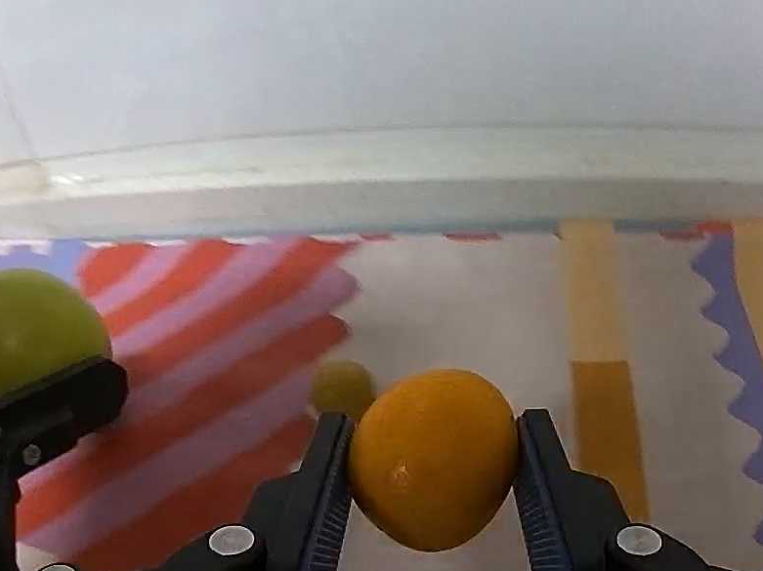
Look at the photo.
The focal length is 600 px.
<question>If you nudge a selection box from the large yellow-green fruit at 20,327 to the small orange at 432,455 on this image using arrow keys, do you press left or right? Answer in JSON.</question>
<answer>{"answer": "right"}</answer>
<question>If the large yellow-green fruit at 20,327 were moved to the other side of the small orange at 432,455, which way would it travel in the picture, left or right? Answer in JSON.</question>
<answer>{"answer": "right"}</answer>
